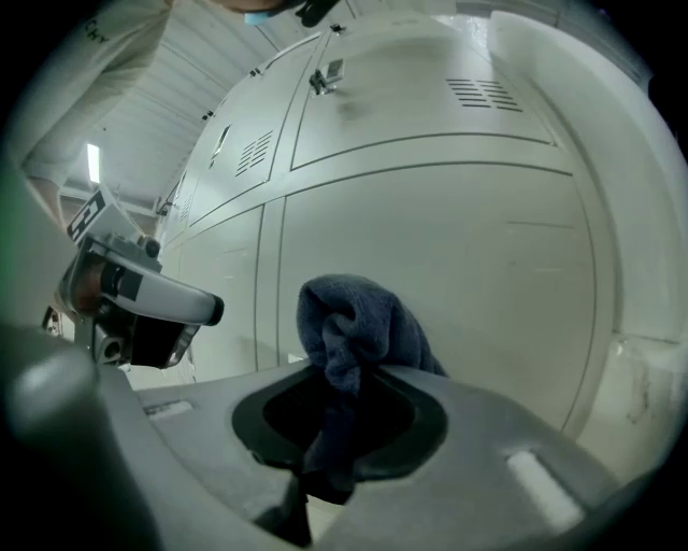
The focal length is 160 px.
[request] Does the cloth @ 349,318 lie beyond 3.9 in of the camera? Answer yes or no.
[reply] No.
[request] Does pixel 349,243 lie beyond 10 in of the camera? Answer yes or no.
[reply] No.
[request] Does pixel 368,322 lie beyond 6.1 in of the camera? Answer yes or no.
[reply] No.
